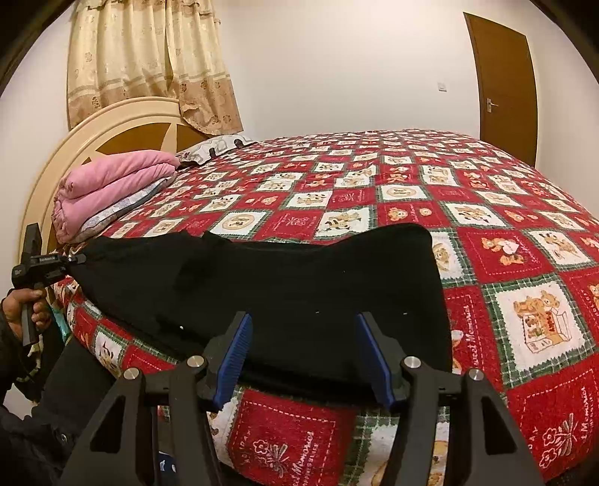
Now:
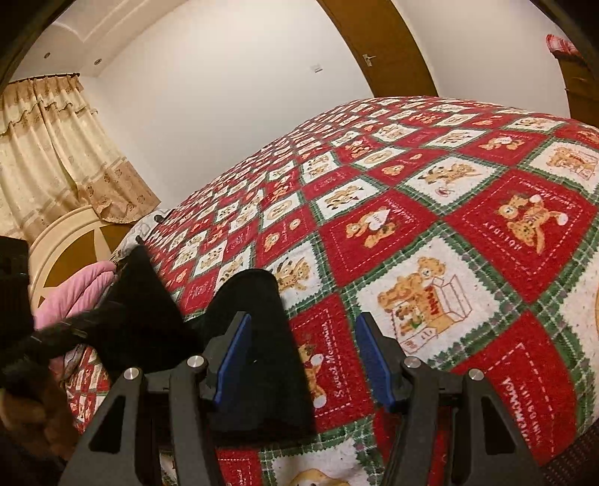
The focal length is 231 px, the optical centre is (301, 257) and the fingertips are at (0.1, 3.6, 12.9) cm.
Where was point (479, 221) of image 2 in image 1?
[579, 287]
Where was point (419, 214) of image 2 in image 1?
[541, 260]
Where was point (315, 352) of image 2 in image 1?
[456, 328]
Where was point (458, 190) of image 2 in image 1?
[567, 259]
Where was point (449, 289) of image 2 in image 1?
[561, 318]
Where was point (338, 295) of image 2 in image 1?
[479, 288]
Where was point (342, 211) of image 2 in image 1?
[476, 225]
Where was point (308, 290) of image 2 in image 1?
[449, 273]
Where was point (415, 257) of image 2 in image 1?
[539, 288]
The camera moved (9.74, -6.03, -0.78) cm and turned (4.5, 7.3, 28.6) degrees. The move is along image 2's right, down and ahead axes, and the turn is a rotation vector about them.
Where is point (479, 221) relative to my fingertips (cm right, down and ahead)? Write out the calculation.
Same point in image 1: (579, 287)
Lens distortion: too large to triangulate
Depth by eye ~ 12.1 cm
Right of the camera ~ 12.2 cm
Down from the camera ~ -2.4 cm
Offset = (right, down, depth) - fingertips = (12.2, -2.4, 12.1) - (0.1, 3.6, 12.9) = (12.1, -6.0, -0.8) cm
Is that point where the fingertips would close? no
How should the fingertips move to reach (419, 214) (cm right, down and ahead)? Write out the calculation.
Same point in image 1: (541, 260)
Lens distortion: too large to triangulate
Depth by eye ~ 17.0 cm
Right of the camera ~ 9.7 cm
Down from the camera ~ -3.5 cm
Offset = (right, down, depth) - fingertips = (9.7, -3.5, 17.0) - (0.1, 3.6, 12.9) = (9.6, -7.1, 4.1) cm
Is that point where the fingertips would close? no
